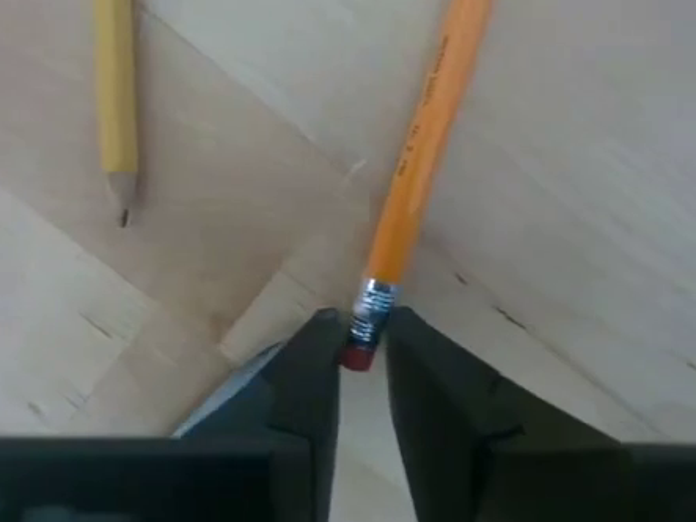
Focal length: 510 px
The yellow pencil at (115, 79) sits 9.0 cm from the camera.
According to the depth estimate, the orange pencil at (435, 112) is 9.3 cm from the camera.
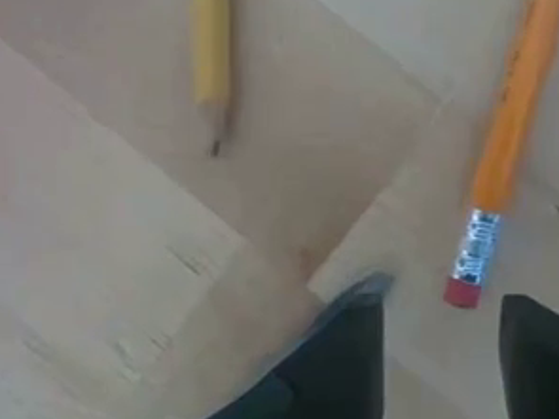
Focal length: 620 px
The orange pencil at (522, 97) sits 11.1 cm from the camera.
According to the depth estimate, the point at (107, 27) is 13.6 cm from the camera.
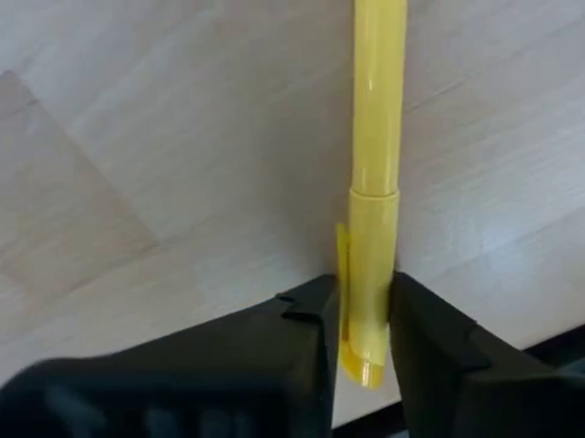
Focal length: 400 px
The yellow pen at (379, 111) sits 8.5 cm from the camera.
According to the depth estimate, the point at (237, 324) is 7.4 cm from the camera.
